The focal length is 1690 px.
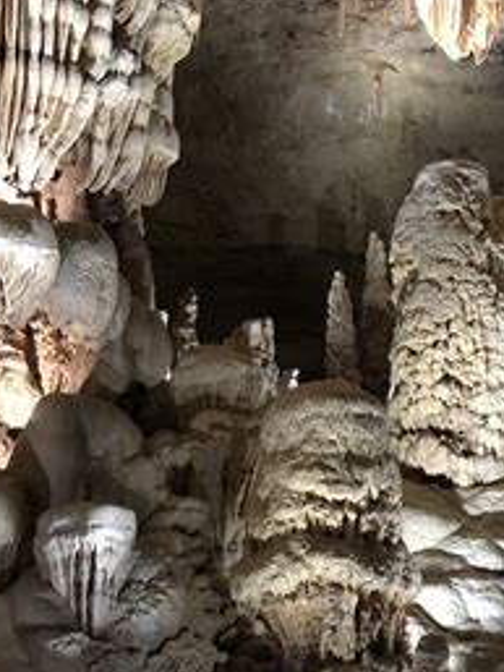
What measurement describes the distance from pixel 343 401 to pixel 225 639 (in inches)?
56.7

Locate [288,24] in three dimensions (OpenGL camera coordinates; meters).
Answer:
(0.36, 3.04, -16.91)

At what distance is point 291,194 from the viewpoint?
17.7 m

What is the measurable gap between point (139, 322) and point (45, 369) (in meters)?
0.76

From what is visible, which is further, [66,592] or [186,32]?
[186,32]

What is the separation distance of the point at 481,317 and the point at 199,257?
6563 mm

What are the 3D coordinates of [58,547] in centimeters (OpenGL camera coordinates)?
(-101, -110, -877)

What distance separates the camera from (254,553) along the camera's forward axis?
9037 millimetres

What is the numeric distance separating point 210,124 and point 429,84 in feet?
7.43

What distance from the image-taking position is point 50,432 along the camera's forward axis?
31.8ft

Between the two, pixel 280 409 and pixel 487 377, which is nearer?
pixel 280 409

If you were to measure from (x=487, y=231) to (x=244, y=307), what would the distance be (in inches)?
247

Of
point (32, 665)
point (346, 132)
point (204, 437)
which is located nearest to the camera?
point (32, 665)

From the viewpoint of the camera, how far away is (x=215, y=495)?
32.0ft

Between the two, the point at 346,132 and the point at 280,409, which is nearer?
the point at 280,409

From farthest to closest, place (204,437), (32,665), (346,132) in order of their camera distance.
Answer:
(346,132), (204,437), (32,665)

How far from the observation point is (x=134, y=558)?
9.03m

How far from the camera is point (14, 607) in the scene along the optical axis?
8.64m

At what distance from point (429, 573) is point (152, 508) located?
196 cm

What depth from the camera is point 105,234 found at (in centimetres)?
1101

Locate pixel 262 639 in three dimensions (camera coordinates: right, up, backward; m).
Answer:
(0.06, -1.63, -8.97)

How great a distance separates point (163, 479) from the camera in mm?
9722

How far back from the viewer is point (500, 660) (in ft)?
32.7
